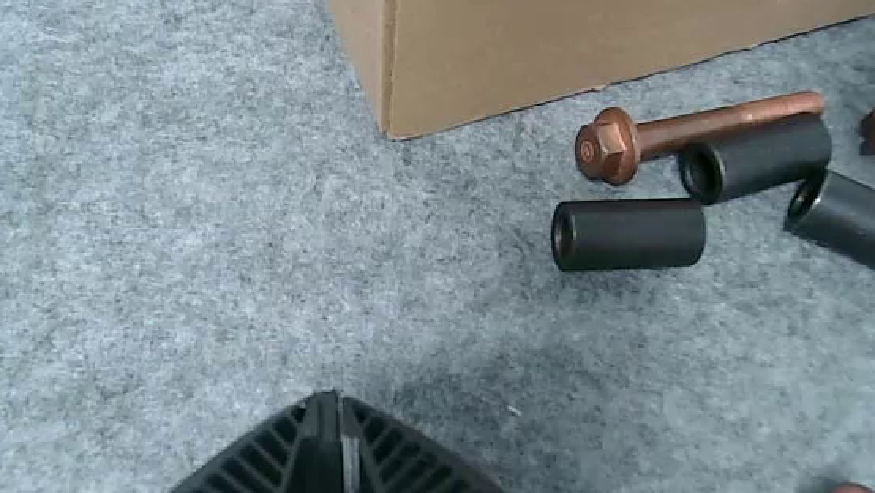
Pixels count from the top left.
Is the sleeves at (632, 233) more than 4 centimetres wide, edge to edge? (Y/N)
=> N
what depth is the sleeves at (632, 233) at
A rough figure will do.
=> About 18 centimetres.
